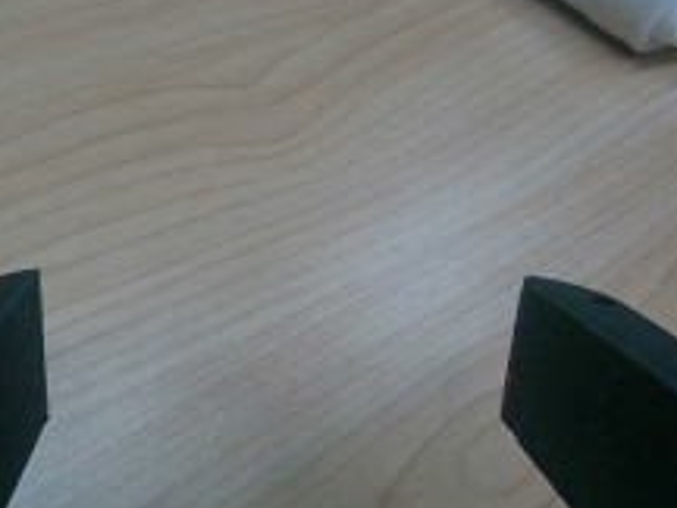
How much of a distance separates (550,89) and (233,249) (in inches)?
4.35

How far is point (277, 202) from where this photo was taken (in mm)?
169

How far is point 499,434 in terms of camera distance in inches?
5.43

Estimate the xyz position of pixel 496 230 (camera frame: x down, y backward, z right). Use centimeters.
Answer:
(-0.6, -17.2, 3.6)

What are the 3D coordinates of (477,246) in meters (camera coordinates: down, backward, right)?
(-0.002, -0.168, 0.032)

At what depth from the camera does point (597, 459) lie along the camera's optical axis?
3.43 inches

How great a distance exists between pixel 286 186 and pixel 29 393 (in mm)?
97

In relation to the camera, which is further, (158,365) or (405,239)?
(405,239)

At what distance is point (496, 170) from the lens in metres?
0.187

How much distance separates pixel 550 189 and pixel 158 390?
11.1 centimetres

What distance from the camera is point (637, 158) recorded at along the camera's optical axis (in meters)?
0.196

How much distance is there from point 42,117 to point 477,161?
0.118m

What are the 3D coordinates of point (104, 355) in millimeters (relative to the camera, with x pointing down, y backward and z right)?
(21, -135, -48)

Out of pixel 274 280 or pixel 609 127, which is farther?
pixel 609 127

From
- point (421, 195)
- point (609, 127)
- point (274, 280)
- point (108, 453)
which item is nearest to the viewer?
point (108, 453)

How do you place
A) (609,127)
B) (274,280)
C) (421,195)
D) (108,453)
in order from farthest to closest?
(609,127) → (421,195) → (274,280) → (108,453)

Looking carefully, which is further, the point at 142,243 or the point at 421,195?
the point at 421,195

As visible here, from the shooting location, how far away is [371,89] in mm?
203

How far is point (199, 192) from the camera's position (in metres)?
0.167

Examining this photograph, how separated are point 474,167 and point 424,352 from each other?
2.38 inches

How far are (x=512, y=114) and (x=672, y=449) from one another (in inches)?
5.51

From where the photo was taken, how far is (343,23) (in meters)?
0.223

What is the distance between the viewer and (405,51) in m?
0.217
